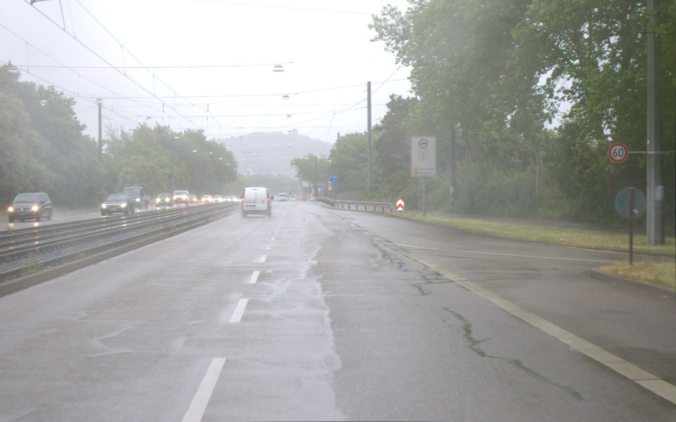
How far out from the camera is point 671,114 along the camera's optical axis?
42.0 metres

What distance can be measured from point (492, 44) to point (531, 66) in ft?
7.51

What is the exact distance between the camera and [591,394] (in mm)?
9050

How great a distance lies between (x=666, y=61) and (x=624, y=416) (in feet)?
96.1

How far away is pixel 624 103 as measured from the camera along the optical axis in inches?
1722

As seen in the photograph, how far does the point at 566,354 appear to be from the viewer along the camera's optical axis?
442 inches

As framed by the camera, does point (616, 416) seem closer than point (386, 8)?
Yes

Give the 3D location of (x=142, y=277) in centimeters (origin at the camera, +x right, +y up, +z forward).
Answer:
(-321, -118, 2000)

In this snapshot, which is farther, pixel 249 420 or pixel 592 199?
pixel 592 199

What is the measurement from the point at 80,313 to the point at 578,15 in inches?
1583

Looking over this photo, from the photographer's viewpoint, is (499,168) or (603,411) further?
(499,168)

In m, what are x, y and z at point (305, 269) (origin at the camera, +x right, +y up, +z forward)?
(-0.57, -1.18, 22.58)

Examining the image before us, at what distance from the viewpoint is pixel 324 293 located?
1760 cm

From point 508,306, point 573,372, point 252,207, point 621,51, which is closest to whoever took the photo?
point 573,372

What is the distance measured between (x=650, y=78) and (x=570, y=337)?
29716 millimetres

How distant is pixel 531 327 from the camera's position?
13.5 m

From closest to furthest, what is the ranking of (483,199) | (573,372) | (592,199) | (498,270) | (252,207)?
(573,372), (498,270), (592,199), (252,207), (483,199)

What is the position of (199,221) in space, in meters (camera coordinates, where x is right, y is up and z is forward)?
(-5.42, -0.58, 47.87)

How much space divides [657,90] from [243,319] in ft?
97.0

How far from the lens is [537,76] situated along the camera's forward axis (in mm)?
61946

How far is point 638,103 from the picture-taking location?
136 ft

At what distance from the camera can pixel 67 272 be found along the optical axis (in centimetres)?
2108

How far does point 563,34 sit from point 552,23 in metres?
0.70
